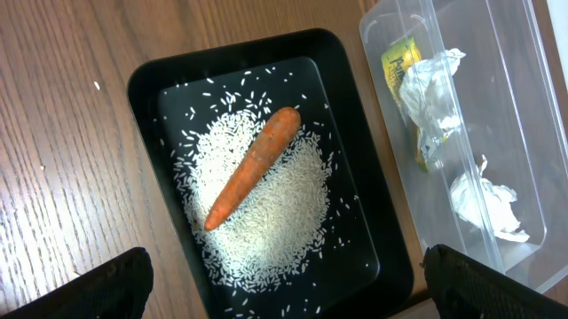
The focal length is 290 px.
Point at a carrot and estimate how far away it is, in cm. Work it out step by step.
Location: (275, 137)
Endpoints: (205, 229), (295, 110)
Size in pixels = √((295 − 205)² + (229 − 110)²) = 149 px
True size ≈ 12.9 cm
Distance from the camera = focal length × true size ÷ size in pixels = 290 × 12.9 ÷ 149 = 25.1 cm
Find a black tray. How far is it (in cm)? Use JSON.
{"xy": [361, 274], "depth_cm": 30.4}
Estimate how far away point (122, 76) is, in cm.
23.8
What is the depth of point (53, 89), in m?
0.22
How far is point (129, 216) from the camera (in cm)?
23.6
